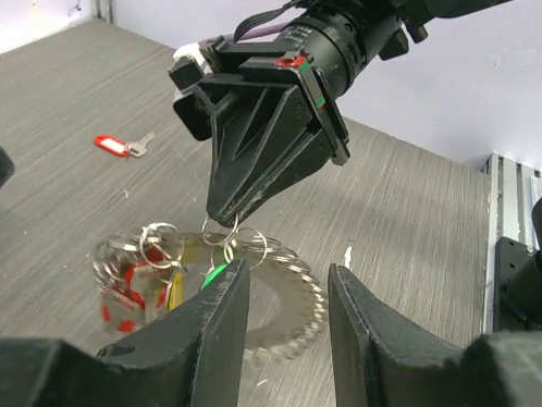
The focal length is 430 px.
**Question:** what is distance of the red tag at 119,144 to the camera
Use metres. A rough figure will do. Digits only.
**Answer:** 0.52

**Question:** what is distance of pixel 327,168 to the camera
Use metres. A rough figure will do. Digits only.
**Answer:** 0.57

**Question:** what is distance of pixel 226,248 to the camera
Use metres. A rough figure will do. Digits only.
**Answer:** 0.21

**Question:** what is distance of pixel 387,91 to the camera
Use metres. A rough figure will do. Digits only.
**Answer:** 0.68

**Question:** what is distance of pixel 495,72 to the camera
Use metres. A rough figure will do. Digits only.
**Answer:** 0.60

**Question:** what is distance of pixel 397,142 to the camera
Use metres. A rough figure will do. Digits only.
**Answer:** 0.65

